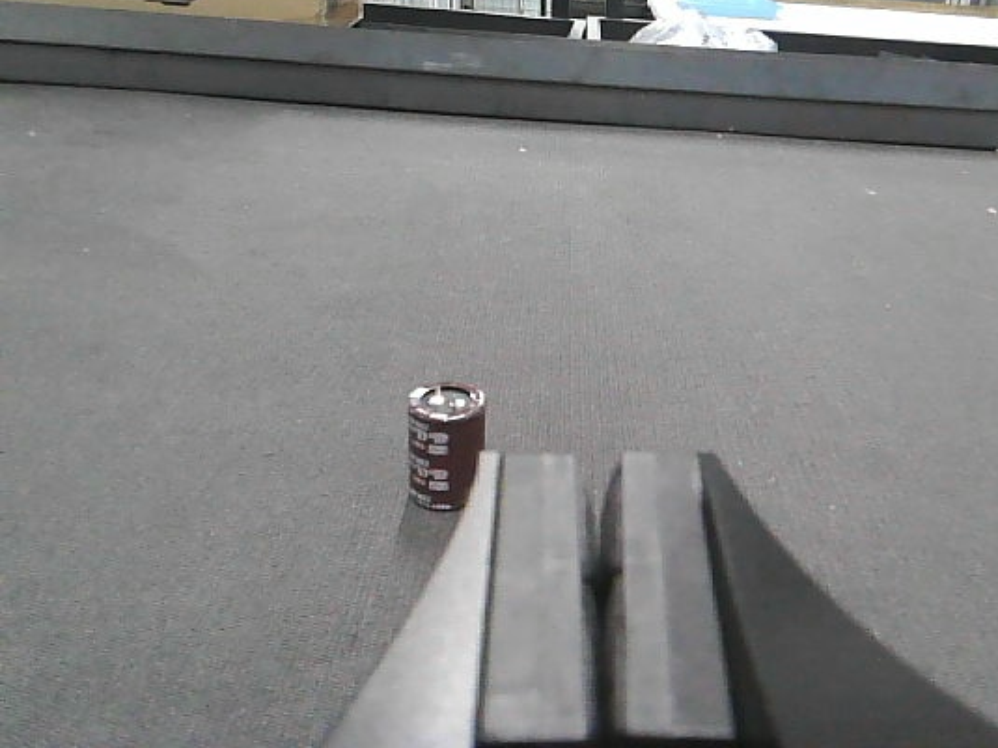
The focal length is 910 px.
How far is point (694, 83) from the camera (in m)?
0.969
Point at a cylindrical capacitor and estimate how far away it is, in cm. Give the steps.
Position in the image: (444, 446)
Edges: (446, 385), (446, 512)
Apparent size = 512 - 385 = 127 px
True size: about 5.2 cm
Distance = focal length * true size / apparent size = 910 * 5.2 / 127 = 37.3 cm
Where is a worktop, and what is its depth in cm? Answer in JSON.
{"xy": [840, 318], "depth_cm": 56.6}
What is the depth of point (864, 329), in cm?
55.4
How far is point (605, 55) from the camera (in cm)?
96.3
